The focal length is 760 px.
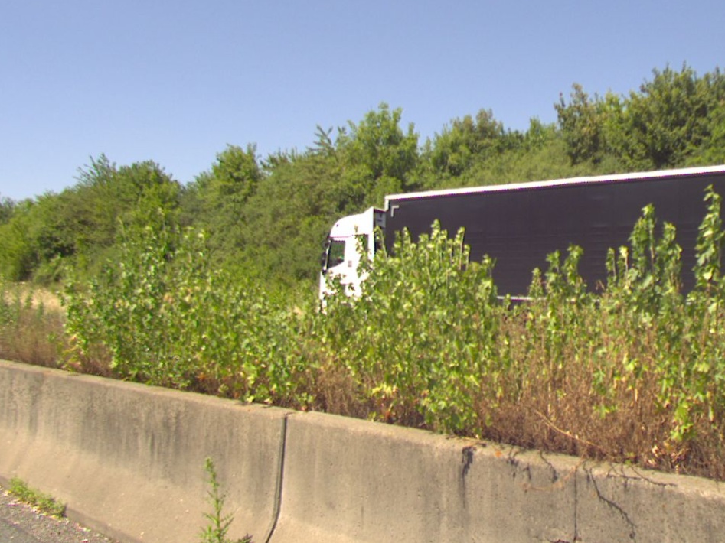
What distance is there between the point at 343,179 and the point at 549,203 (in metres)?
26.3

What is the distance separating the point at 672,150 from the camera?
29.3m

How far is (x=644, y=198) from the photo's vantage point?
9.40ft

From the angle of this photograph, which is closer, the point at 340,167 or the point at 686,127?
the point at 686,127

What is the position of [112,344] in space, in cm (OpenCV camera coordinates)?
(-162, 47, 534)

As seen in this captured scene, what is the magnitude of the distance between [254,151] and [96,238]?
16576mm

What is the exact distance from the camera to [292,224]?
44.5 m

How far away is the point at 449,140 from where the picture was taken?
49890mm

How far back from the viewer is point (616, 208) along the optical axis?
602 inches

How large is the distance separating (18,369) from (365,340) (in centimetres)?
324

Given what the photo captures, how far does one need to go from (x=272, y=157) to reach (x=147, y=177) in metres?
10.4

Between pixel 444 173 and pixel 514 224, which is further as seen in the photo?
pixel 444 173

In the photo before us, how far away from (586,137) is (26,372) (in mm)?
29112

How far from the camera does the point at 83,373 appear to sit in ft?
18.9

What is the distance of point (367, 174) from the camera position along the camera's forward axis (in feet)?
141

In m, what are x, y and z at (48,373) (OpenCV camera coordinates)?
(-2.17, 0.70, 5.78)

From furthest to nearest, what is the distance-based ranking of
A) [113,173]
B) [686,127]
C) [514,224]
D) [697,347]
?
1. [113,173]
2. [686,127]
3. [514,224]
4. [697,347]

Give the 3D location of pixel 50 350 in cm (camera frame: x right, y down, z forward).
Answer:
(-234, 59, 627)

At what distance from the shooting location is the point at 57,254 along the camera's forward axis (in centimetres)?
6968

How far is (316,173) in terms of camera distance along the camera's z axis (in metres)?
45.8

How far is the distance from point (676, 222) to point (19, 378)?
5180 mm

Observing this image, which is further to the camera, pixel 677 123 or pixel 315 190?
pixel 315 190

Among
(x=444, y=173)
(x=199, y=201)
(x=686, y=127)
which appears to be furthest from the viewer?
(x=199, y=201)
